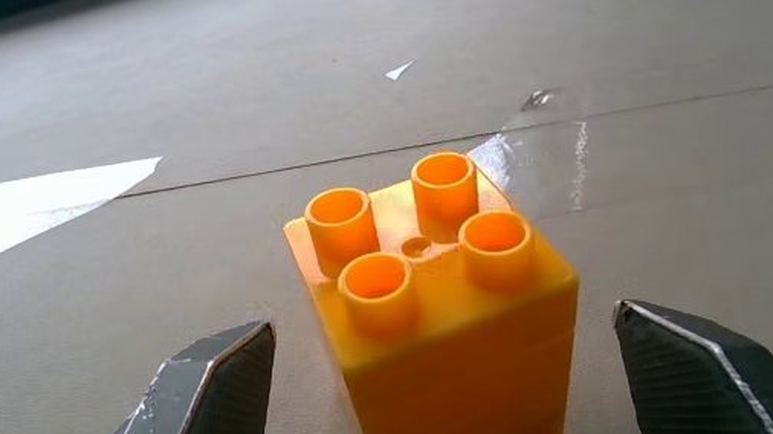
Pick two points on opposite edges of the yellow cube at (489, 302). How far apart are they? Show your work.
Real size ≈ 3.4 cm
Endpoints: (338, 361), (573, 271)
Apparent size = √((573 − 338)² + (361 − 271)²) = 252 px
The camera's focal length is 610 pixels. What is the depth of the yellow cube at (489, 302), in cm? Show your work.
Depth = focal length × real size ÷ apparent size = 610 × 3.4 ÷ 252 = 8.2 cm
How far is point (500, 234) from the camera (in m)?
0.088
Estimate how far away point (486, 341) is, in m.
0.082
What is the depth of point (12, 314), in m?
0.162
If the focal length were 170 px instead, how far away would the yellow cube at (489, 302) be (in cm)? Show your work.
Depth = focal length × real size ÷ apparent size = 170 × 3.4 ÷ 252 = 2.3 cm
